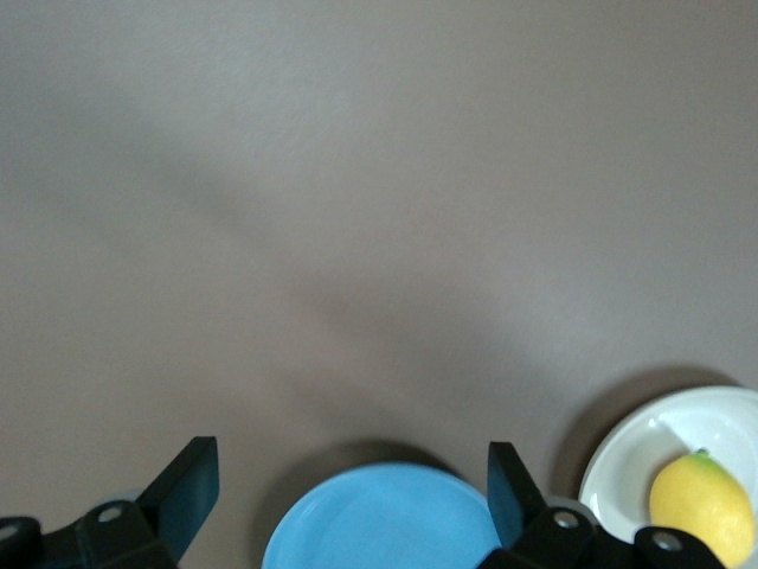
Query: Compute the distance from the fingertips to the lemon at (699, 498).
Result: 31.4 cm.
